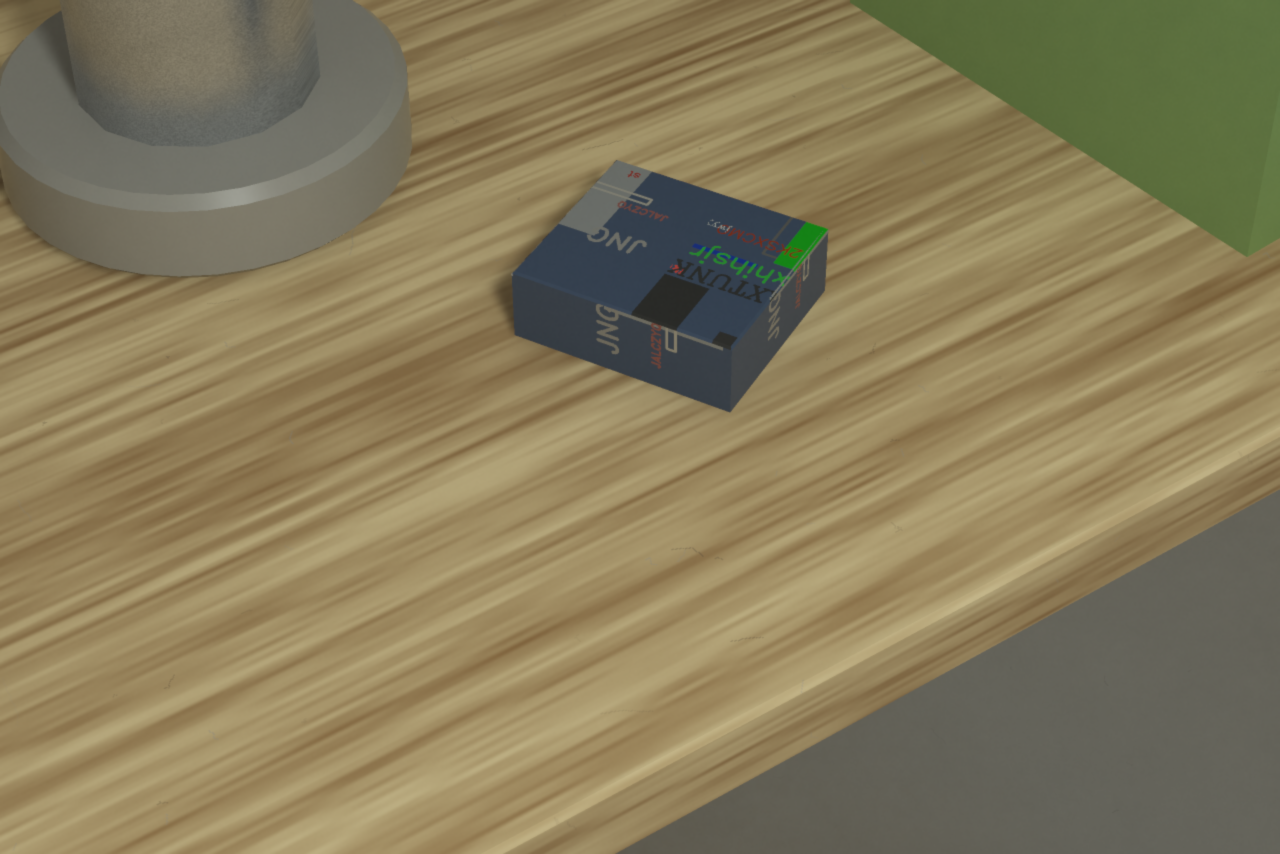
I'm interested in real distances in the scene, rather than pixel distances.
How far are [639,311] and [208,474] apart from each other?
0.143 meters

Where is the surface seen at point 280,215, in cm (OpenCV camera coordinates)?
(-11.9, -7.0, 86.0)

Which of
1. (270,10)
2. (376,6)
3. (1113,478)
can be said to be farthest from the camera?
(376,6)

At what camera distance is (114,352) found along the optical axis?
2.769 feet

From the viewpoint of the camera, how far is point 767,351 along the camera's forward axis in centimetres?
83.3

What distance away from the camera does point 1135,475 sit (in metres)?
0.799

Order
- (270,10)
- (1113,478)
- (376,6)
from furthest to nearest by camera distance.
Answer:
(376,6)
(270,10)
(1113,478)

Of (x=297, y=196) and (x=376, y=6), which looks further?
(x=376, y=6)

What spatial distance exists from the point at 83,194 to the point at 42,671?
7.28 inches

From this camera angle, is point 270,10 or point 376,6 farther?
point 376,6

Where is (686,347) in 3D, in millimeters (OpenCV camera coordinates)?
(15, -25, 812)

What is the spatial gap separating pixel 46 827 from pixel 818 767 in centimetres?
108.9

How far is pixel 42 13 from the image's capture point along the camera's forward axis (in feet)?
3.249

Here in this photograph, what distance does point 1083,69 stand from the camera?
90.3cm

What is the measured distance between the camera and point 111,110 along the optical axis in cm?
86.7

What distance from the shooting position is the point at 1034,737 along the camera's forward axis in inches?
69.43

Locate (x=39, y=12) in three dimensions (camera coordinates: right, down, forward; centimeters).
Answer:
(-22.9, -15.8, 99.1)

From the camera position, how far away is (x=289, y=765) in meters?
0.715

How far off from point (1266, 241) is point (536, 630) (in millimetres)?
300

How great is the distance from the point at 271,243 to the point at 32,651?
0.593ft

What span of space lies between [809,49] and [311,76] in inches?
7.68

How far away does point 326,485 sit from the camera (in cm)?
79.8
